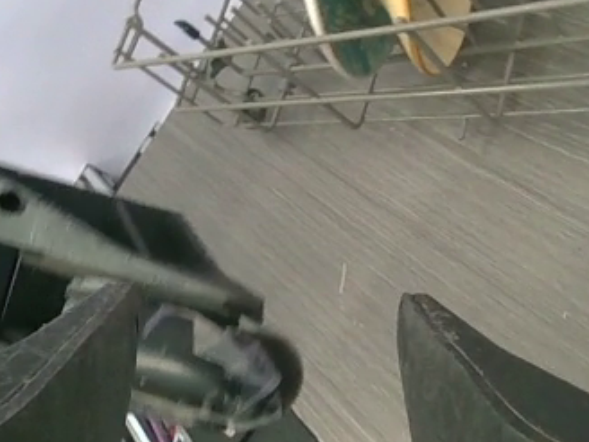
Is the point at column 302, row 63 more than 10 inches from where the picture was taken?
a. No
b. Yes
b
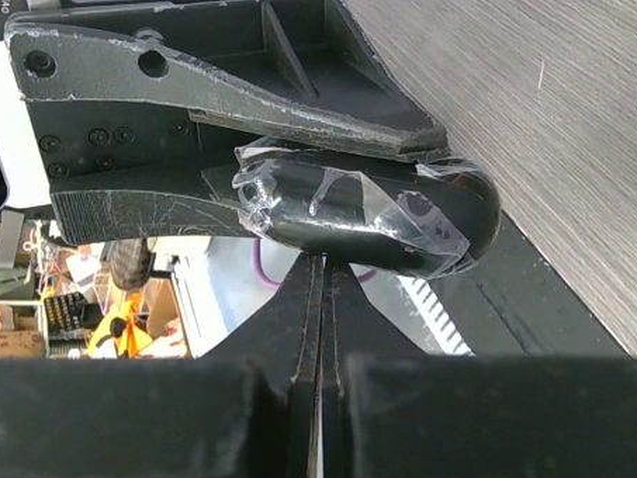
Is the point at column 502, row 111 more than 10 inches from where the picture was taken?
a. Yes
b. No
a
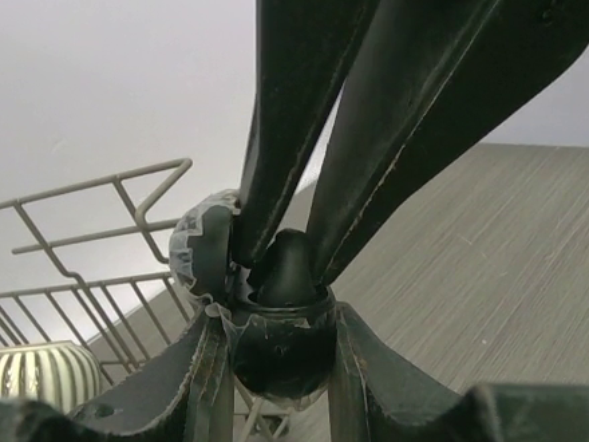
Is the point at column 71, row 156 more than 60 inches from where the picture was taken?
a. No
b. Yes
a
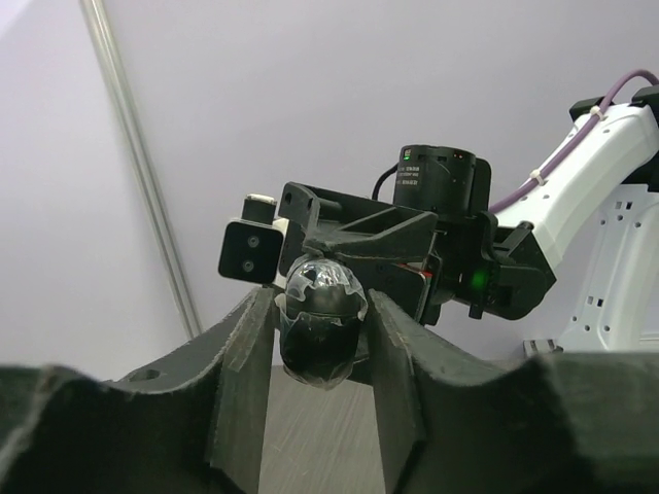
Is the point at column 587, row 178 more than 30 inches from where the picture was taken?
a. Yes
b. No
b
